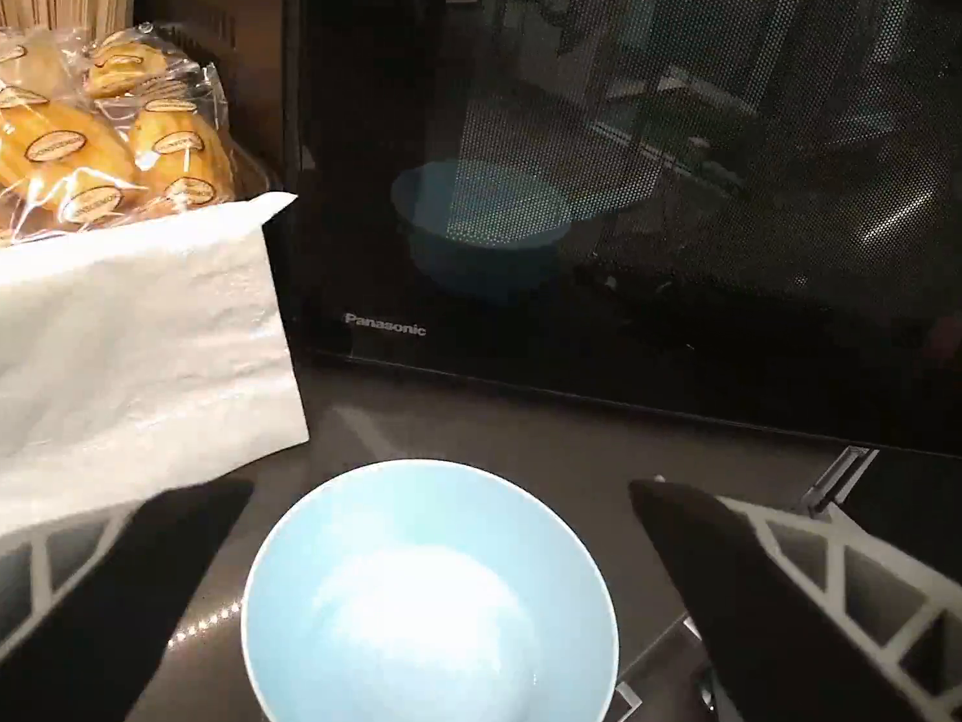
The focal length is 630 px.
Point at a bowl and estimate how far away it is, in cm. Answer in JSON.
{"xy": [429, 635], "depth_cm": 23.0}
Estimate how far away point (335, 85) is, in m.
0.244
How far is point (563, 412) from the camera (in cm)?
33.4
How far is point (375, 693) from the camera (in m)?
0.212
